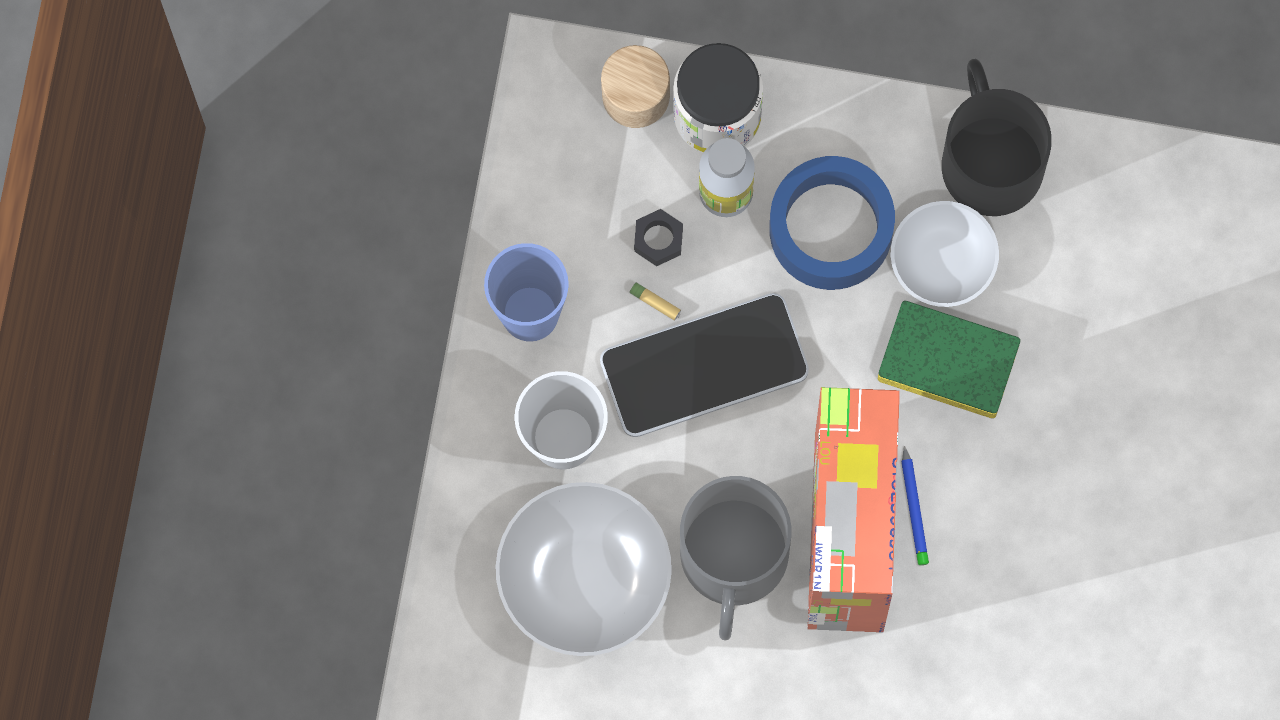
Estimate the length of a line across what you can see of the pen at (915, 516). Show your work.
True size ≈ 9.9 cm
Opposite edges: (904, 446), (923, 564)
Size in pixels = √((923 − 904)² + (564 − 446)²) = 120 px
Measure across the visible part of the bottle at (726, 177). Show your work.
True size ≈ 4.4 cm
Opposite edges: (699, 177), (753, 177)
Size in pixels = 753 − 699 = 54 px
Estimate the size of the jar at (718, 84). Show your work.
True size ≈ 7.8 cm
Opposite edges: (718, 43), (718, 139)
Size in pixels = 139 − 43 = 96 px
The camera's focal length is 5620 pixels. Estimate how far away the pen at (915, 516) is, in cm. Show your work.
Distance from the camera = focal length × true size ÷ size in pixels = 5620 × 9.9 ÷ 120 = 463.6 cm
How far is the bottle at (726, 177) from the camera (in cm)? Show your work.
Distance from the camera = focal length × true size ÷ size in pixels = 5620 × 4.4 ÷ 54 = 457.9 cm
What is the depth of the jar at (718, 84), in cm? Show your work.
Distance from the camera = focal length × true size ÷ size in pixels = 5620 × 7.8 ÷ 96 = 456.6 cm
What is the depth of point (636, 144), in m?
4.638
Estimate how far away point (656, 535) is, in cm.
454.0
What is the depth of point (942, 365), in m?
4.570
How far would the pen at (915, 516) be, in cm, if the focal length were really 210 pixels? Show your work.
Distance from the camera = focal length × true size ÷ size in pixels = 210 × 9.9 ÷ 120 = 17.3 cm
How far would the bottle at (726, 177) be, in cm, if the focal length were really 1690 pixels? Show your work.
Distance from the camera = focal length × true size ÷ size in pixels = 1690 × 4.4 ÷ 54 = 137.7 cm
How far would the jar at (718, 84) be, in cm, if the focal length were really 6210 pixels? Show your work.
Distance from the camera = focal length × true size ÷ size in pixels = 6210 × 7.8 ÷ 96 = 504.6 cm
